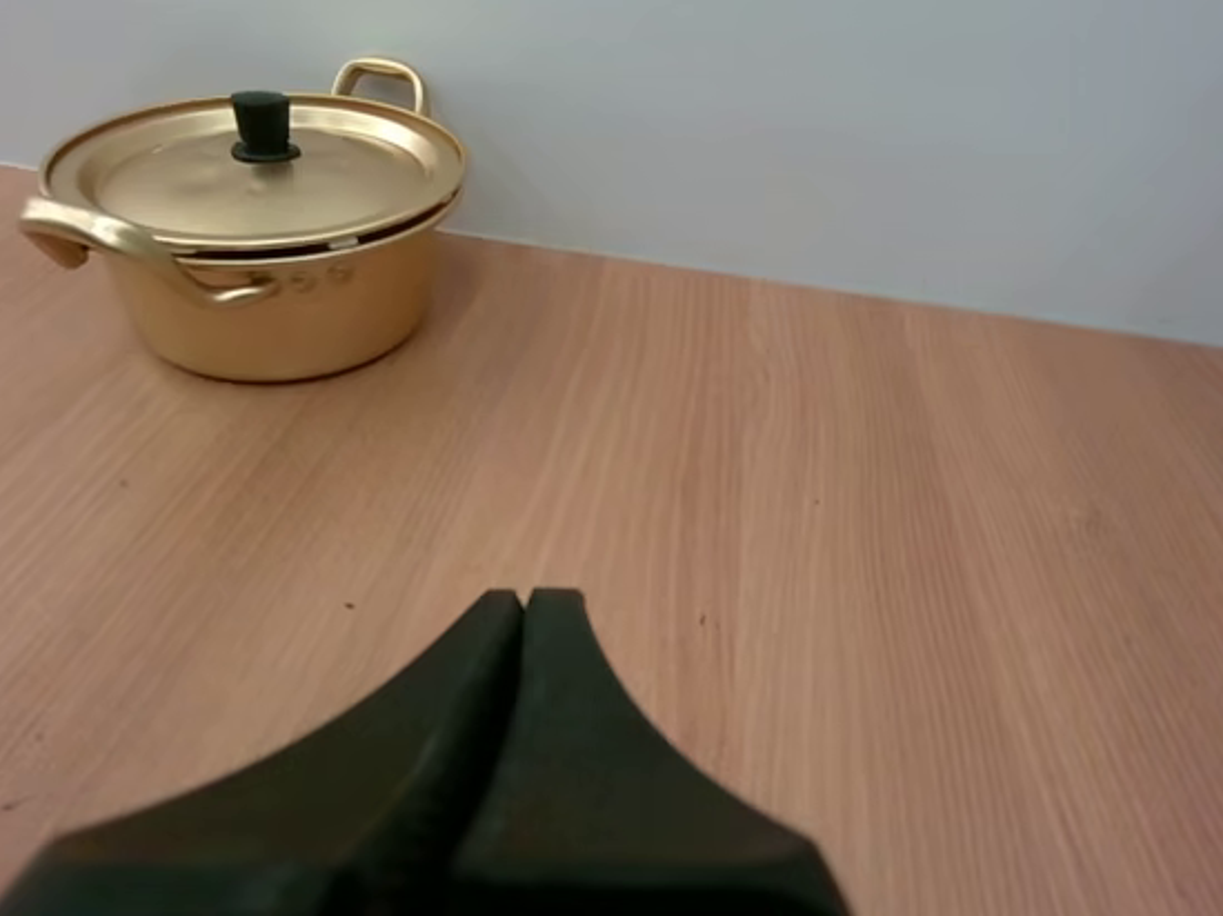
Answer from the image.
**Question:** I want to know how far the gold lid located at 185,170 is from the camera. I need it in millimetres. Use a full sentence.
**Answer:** Looking through the camera, the gold lid located at 185,170 is about 353 millimetres away.

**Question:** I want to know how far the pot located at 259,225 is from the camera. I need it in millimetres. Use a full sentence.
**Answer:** Looking through the camera, the pot located at 259,225 is about 319 millimetres away.

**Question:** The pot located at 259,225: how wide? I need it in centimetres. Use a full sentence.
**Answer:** In reality, the pot located at 259,225 is 13.5 centimetres wide.

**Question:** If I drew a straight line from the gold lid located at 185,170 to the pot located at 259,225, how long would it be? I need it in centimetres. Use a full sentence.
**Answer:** Between the gold lid located at 185,170 and the pot located at 259,225, the distance is 6.3 centimetres.

